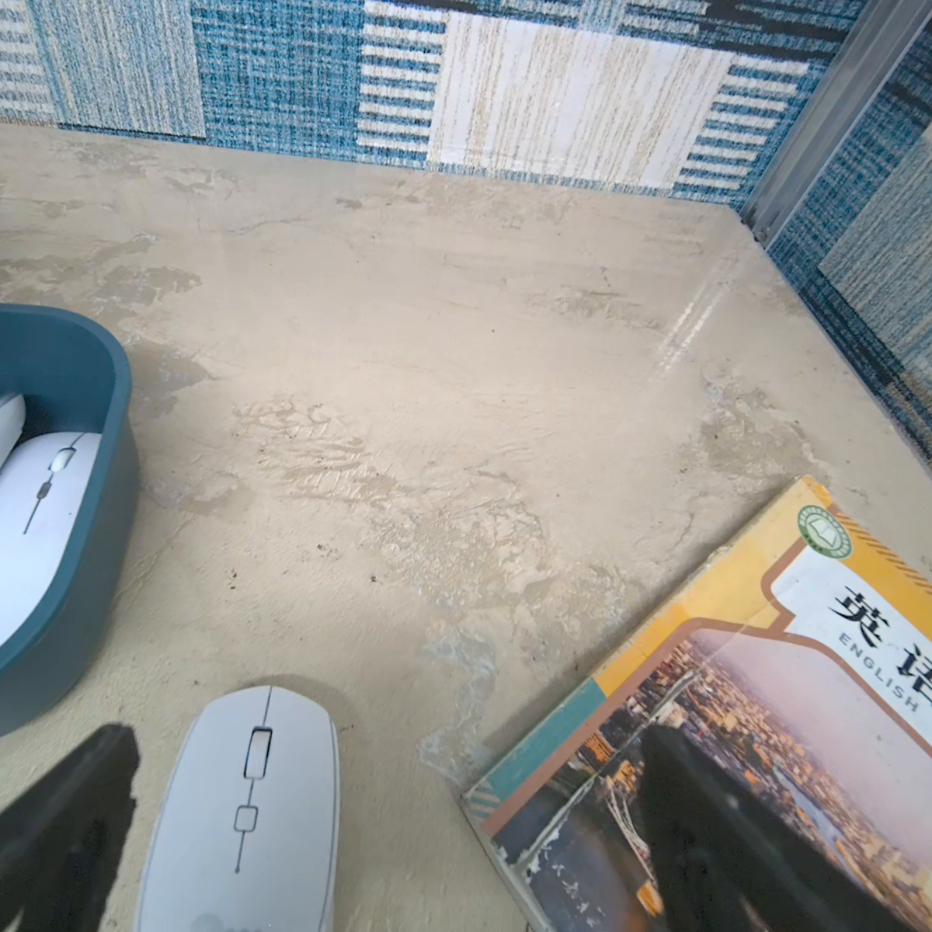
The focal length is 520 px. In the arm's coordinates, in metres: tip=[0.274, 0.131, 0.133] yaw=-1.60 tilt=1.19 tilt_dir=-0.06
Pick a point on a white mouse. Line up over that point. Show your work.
White mouse: at (238, 868)
Where the gripper would land: (356, 854)
Error right in the picture: about -0.037 m
Error up in the picture: about -0.007 m
Picture right, in the arm's axes = (cos(yaw), sin(yaw)) = (cos(-1.60), sin(-1.60)) = (-0.029, -1.000)
Picture up, in the arm's axes = (-sin(yaw), cos(yaw)) = (1.000, -0.029)
Move = error right * picture right + error up * picture up = -0.037 * (-0.029, -1.000) + (-0.007) * (1.000, -0.029) = (-0.006, 0.037) m
New position = tip + move = (0.274, 0.131) + (-0.006, 0.037) = (0.268, 0.168) m
Length of the move = sqrt((-0.006)^2 + 0.037^2) = 0.037 m
Lined up before moving (within 0.02 m)? 0.037 >= 0.02, so no
